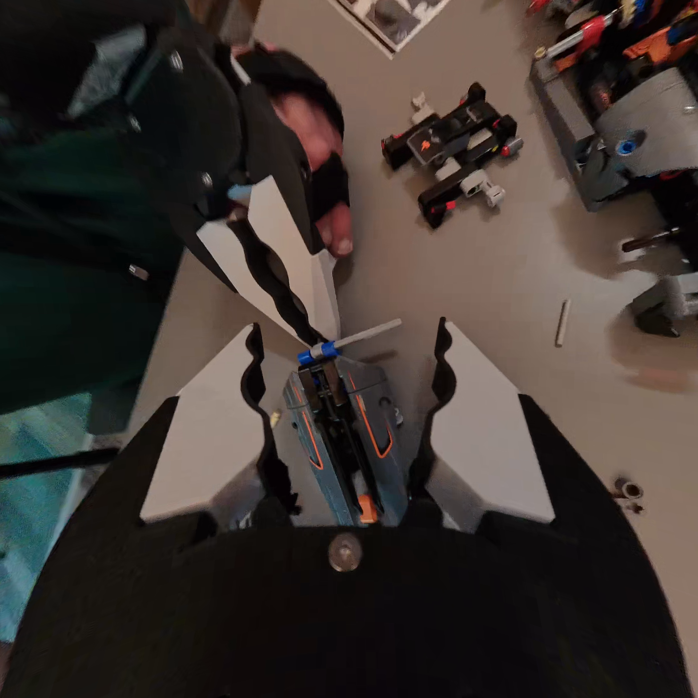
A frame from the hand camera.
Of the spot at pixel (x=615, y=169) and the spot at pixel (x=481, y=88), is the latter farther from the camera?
Yes
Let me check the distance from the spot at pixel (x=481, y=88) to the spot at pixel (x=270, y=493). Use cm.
23.8 cm
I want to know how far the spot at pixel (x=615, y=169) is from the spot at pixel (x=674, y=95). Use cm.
2.5 cm
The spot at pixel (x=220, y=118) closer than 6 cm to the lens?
No
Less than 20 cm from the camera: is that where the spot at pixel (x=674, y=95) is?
Yes
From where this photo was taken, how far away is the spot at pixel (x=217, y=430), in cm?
7.6 cm
